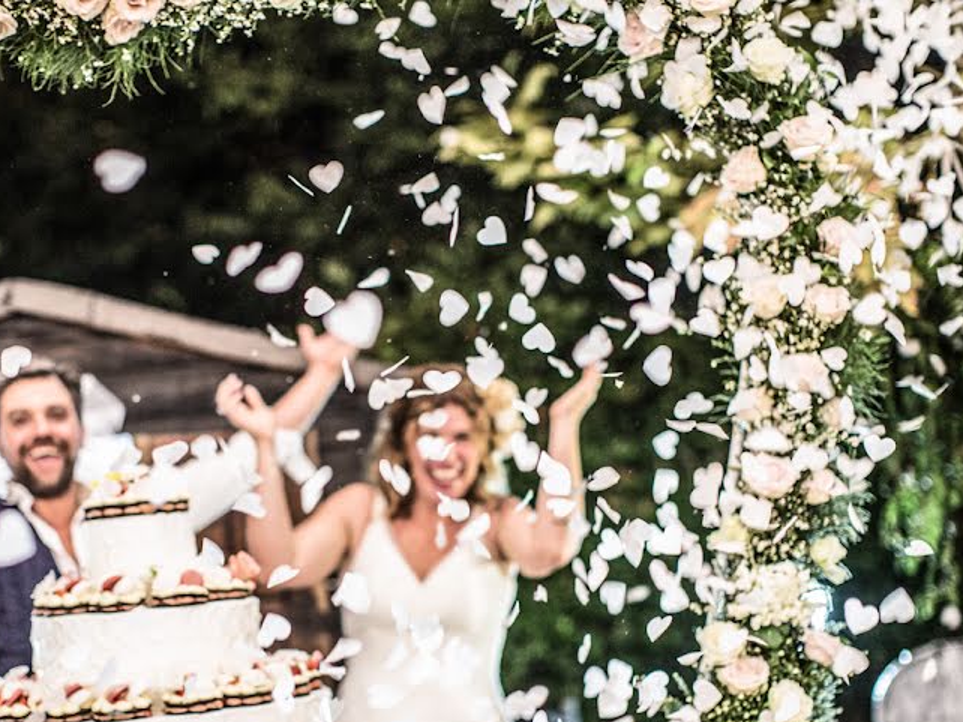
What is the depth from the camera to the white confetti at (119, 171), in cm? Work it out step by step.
Opposite edges: (92, 166), (146, 166)
Actual size across the view ≈ 16.1 cm
Apparent size = 146 − 92 = 54 px
Focal length ≈ 1490 px
Distance from the camera = focal length × actual size / apparent size = 1490 × 16.1 / 54 = 444.2 cm
